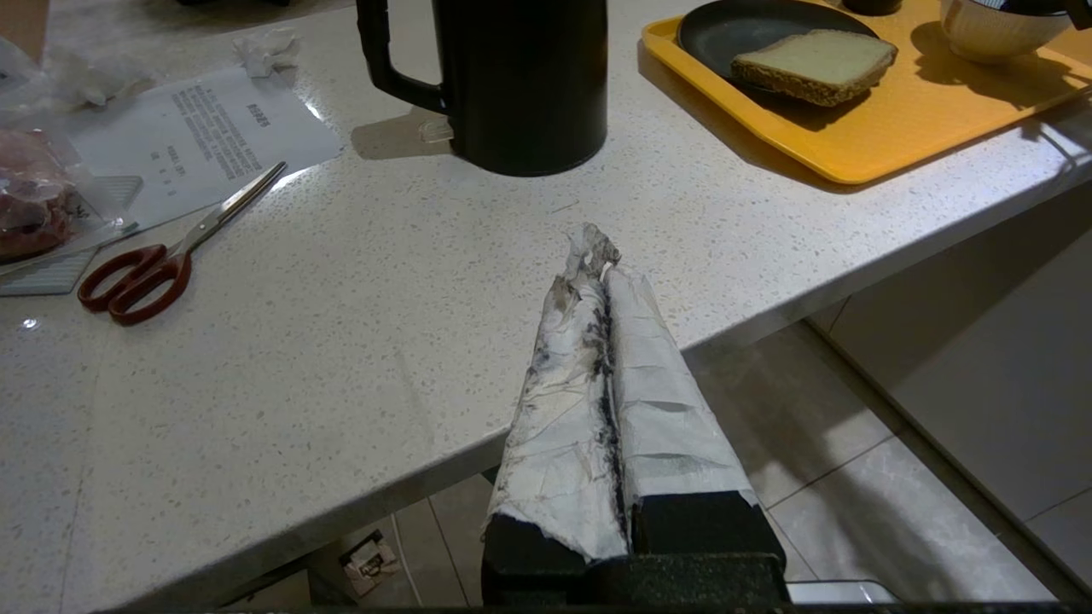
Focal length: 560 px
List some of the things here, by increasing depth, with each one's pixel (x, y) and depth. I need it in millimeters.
red-handled scissors: [151, 266], 386 mm
clear plastic bag: [50, 205], 390 mm
black pitcher: [522, 90], 399 mm
bread slice: [823, 67], 477 mm
white paper sheet: [193, 143], 480 mm
clear plastic bag: [78, 78], 503 mm
yellow tray: [932, 101], 508 mm
white bowl: [975, 31], 517 mm

